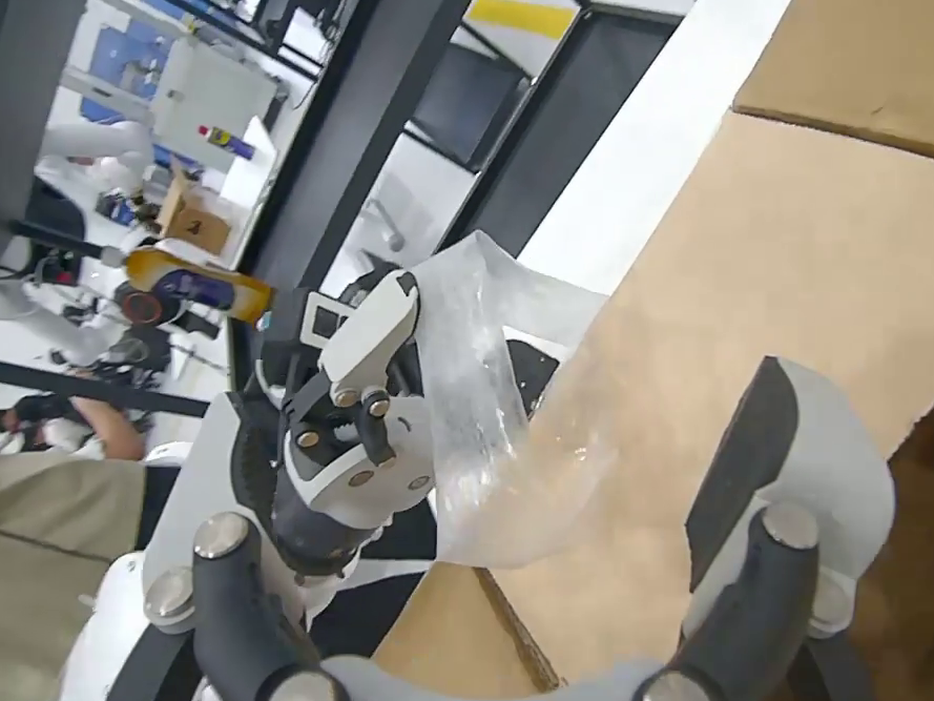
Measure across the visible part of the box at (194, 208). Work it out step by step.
Actual span ≈ 18.6 cm
Edge pixels: (165, 199), (227, 220)
Span in the image = √((227 − 165)² + (220 − 199)²) = 65 px
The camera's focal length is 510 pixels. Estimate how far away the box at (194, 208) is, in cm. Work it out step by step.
Depth = focal length × actual span / span in the image = 510 × 18.6 / 65 = 145.9 cm
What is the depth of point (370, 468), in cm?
21.9
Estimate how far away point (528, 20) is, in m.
1.668
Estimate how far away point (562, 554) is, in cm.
21.6
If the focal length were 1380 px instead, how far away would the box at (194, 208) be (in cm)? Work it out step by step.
Depth = focal length × actual span / span in the image = 1380 × 18.6 / 65 = 394.9 cm
